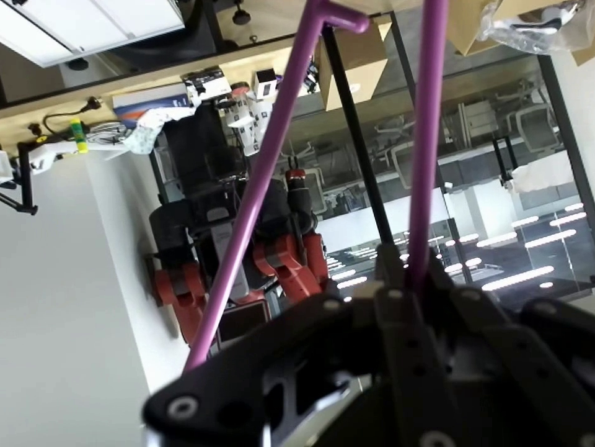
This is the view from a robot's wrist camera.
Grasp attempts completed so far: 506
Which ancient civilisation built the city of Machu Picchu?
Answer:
The Inca civilisation built Machu Picchu.
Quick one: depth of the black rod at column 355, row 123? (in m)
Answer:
0.73
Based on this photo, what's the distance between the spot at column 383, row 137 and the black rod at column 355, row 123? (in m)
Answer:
4.16
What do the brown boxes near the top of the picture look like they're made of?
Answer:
They look like they're made of cardboard.
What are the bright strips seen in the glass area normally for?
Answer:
They are lights, normally used to brighten up a room.
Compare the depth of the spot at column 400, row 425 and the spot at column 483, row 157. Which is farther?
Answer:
spot at column 483, row 157
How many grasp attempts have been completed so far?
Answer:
506 grasp attempts
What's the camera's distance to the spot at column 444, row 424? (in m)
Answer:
0.07
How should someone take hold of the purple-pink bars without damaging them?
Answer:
Grip them gently but firmly, and avoid bending or twisting them.
